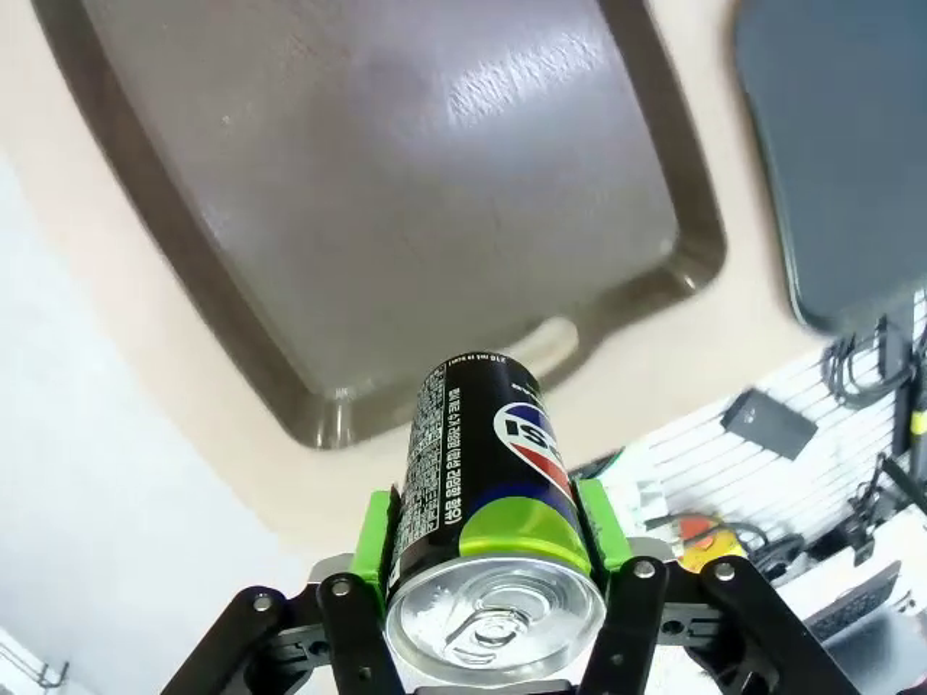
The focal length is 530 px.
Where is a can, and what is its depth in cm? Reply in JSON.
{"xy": [494, 601], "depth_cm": 10.1}
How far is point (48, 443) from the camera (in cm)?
116.7
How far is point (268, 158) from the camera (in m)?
0.25
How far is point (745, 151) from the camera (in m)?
0.27
